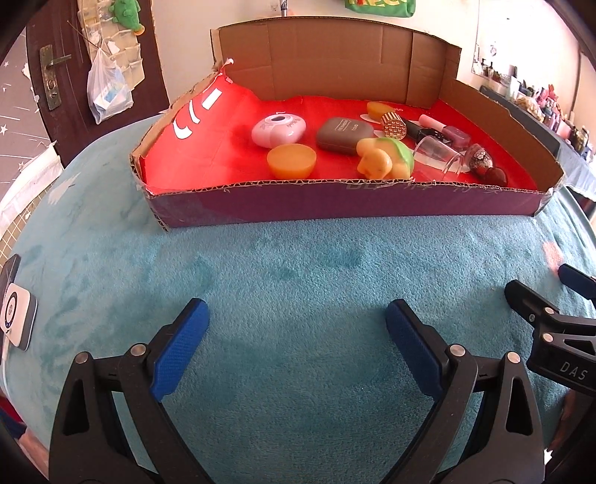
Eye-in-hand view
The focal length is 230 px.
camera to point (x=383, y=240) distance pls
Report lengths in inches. 5.4
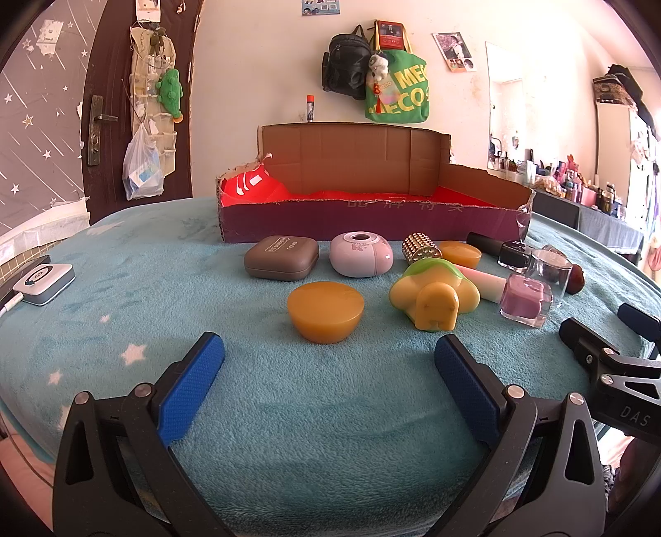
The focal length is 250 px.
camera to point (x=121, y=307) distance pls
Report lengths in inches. 5.2
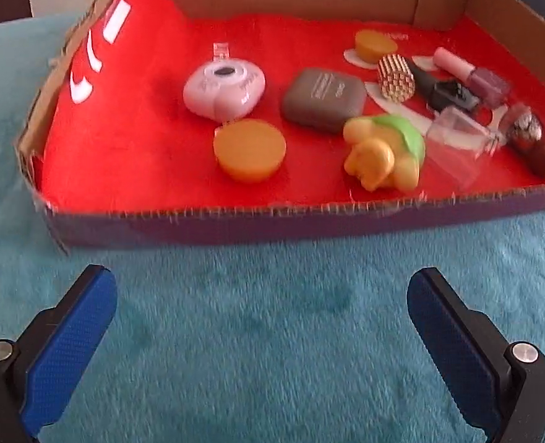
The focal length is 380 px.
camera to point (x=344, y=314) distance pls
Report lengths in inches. 6.3
